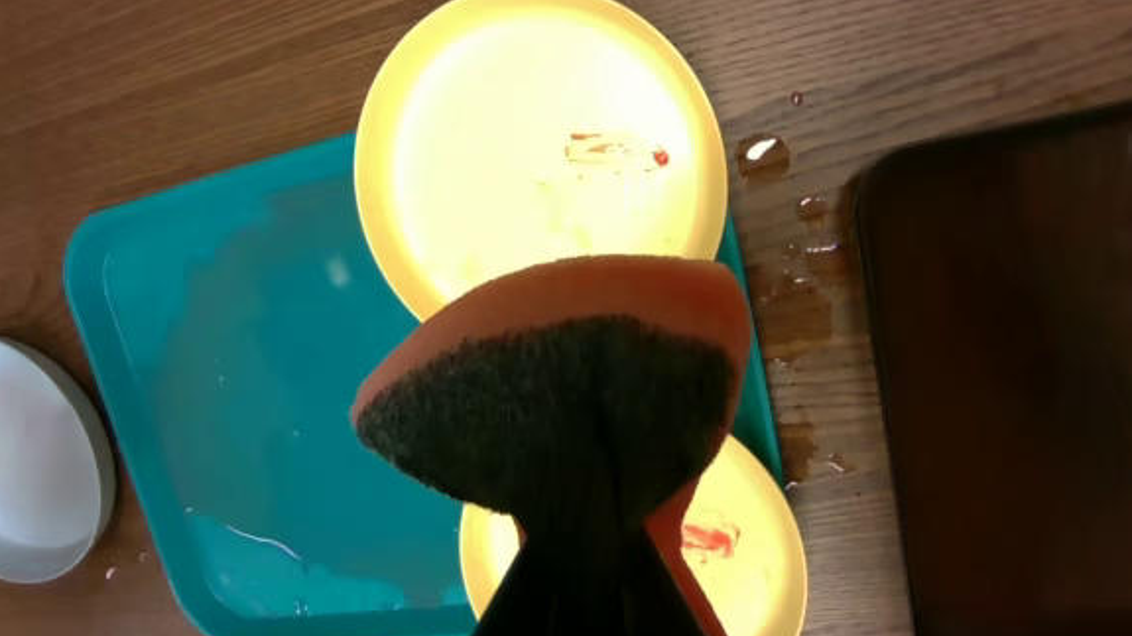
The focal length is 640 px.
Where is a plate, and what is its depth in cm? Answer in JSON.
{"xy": [542, 144], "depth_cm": 32.2}
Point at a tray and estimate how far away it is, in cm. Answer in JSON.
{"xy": [241, 316], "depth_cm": 39.5}
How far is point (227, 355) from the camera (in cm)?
40.3
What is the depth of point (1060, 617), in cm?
31.8
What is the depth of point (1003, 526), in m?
0.32
